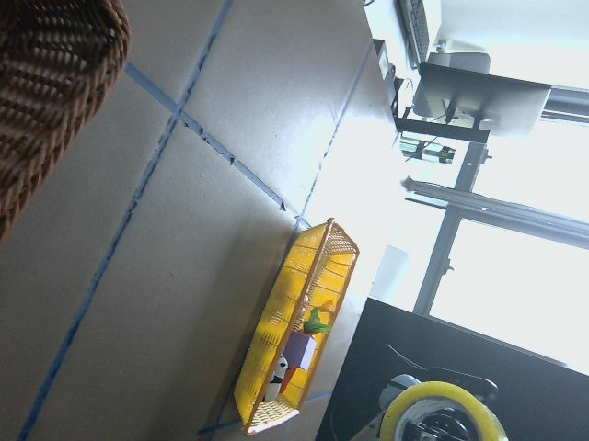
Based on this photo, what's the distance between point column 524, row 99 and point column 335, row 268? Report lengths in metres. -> The segment joining point column 524, row 99 and point column 335, row 268 has a length of 0.674 metres.
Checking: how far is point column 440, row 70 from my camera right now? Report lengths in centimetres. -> The z-distance from the camera to point column 440, row 70 is 115.8 centimetres.
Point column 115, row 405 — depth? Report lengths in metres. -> From the viewpoint of this photo, point column 115, row 405 is 0.491 metres away.
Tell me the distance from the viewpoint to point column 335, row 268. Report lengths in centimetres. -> In camera coordinates, point column 335, row 268 has a depth of 100.2 centimetres.
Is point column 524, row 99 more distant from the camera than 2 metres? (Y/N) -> N
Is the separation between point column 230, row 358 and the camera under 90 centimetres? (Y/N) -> Y
